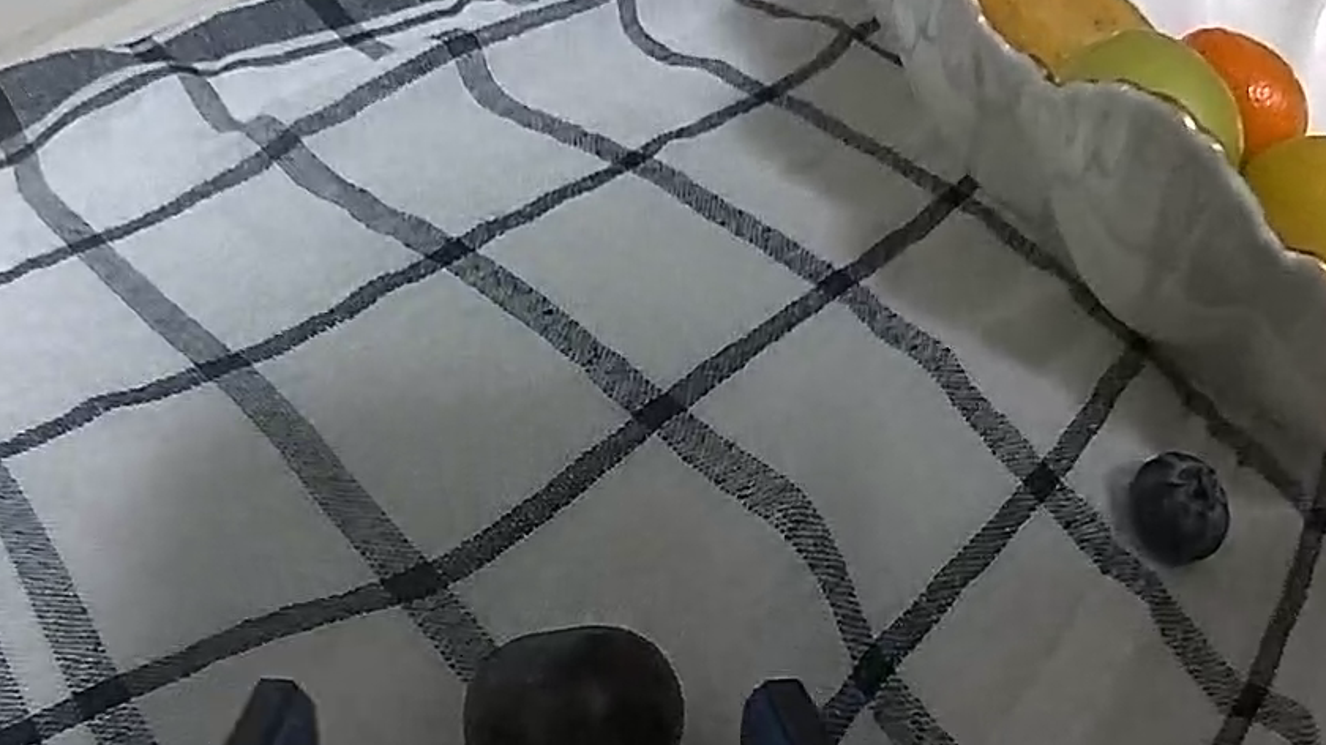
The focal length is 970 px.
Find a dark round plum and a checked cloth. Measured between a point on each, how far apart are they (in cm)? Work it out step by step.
Dark round plum: at (578, 715), depth ≈ 11.7 cm
Checked cloth: at (367, 330), depth ≈ 19.0 cm
Offset across the image ≈ 6.8 cm
Depth offset = 19.0 - 11.7 = 7.3 cm
Distance = √(offset across the image² + depth offset²) = √(6.8² + 7.3²) = 10.0 cm
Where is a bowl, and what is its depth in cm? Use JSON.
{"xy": [1104, 174], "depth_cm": 13.6}
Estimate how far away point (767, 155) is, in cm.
22.7
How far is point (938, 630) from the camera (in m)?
0.144
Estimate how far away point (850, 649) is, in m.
0.143
